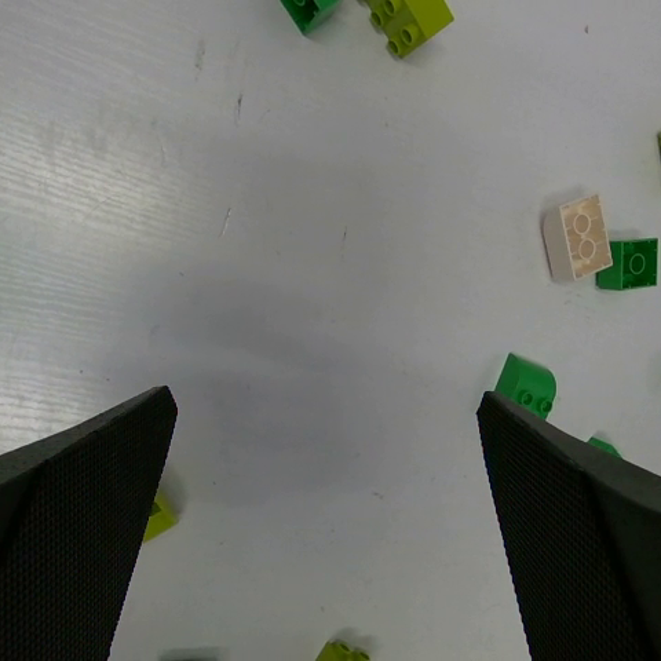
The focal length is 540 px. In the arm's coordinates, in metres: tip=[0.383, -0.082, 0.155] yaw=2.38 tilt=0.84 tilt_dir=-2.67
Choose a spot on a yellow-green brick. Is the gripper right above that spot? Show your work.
Yellow-green brick: at (409, 24)
Spot straight below the gripper: (240, 340)
Gap right in the image ≈ 0.079 m
Gap up in the image ≈ 0.159 m
Image right, in the arm's axes = (cos(yaw), sin(yaw)) = (cos(2.38), sin(2.38)) = (-0.724, 0.690)
Image up, in the arm's axes = (-sin(yaw), cos(yaw)) = (-0.690, -0.724)
Move = gap right × image right + gap up × image up = 0.079 × (-0.724, 0.690) + 0.159 × (-0.690, -0.724) = (-0.167, -0.061) m
Target = tip + move = (0.383, -0.082) + (-0.167, -0.061) = (0.216, -0.143) m
Length of the move = √((-0.167)² + (-0.061)²) = 0.178 m
Lined up (within 0.02 m)? 0.178 ≥ 0.02, so no
